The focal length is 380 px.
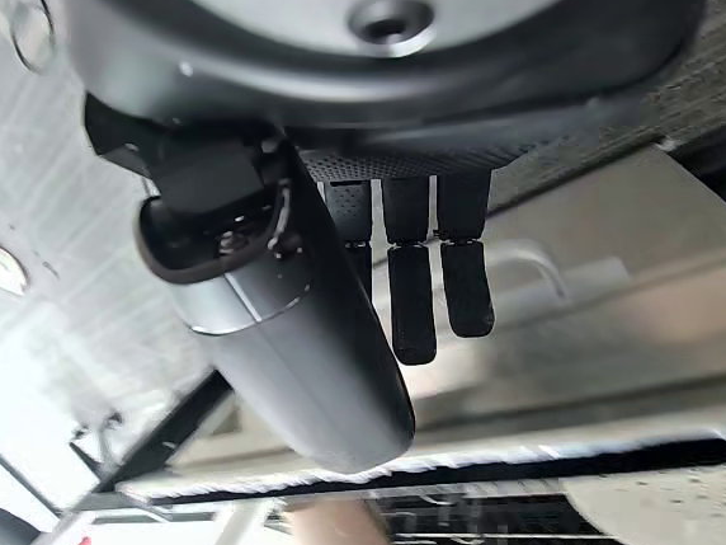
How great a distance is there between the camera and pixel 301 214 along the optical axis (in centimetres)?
5.7

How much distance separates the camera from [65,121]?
35.35 inches

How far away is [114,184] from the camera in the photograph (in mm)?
946

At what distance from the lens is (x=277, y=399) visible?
2.47 inches

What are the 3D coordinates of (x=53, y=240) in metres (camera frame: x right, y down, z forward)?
(-0.943, -0.097, 1.140)

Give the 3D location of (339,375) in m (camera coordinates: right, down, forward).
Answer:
(-0.004, 0.017, 0.063)

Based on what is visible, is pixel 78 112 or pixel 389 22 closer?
pixel 389 22

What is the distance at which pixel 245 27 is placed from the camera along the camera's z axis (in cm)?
4.3

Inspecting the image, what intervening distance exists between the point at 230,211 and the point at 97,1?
26 mm

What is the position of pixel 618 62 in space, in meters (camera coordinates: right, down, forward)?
(0.031, -0.025, 0.047)

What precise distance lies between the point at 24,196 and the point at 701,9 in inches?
57.82

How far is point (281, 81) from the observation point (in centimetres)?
4.7

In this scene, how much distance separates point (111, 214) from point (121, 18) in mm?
1163

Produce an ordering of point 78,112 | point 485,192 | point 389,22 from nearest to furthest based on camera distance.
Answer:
point 389,22 → point 485,192 → point 78,112

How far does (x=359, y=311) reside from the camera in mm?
65

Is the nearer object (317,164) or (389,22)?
(389,22)

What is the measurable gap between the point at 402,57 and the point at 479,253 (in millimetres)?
98

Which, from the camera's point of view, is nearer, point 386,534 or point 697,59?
point 386,534

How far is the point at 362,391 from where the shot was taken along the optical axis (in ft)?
0.218

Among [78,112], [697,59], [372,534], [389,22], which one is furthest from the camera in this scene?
[78,112]

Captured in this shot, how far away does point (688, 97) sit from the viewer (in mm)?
530

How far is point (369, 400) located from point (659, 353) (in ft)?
0.388

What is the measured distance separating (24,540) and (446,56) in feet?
5.871
